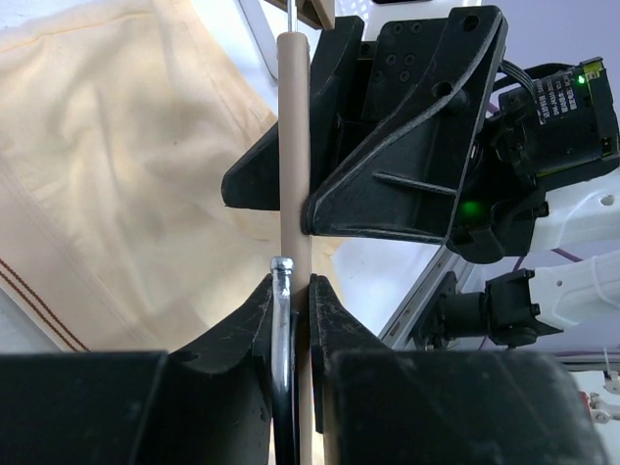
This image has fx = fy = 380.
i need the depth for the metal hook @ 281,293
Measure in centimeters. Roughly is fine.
12 centimeters

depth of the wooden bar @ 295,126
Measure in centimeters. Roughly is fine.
13 centimeters

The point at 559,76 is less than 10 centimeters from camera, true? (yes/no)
No

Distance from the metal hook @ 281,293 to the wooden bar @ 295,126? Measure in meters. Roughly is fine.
0.06 meters

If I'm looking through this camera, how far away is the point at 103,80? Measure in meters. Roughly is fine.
0.22 meters

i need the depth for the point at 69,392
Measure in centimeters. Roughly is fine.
3 centimeters

